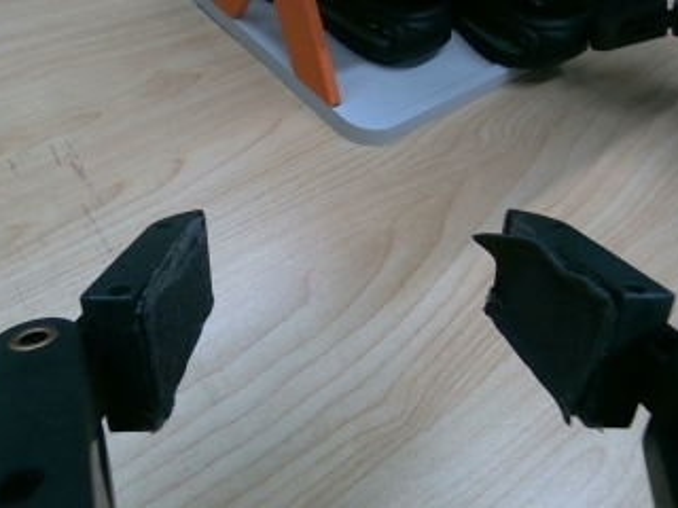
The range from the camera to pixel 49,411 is 5.5 cm.
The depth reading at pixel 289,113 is 27.8 cm.
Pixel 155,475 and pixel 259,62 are 25.1 cm apart.
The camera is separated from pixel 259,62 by 30.3 cm.
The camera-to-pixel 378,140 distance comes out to 26.9 cm.
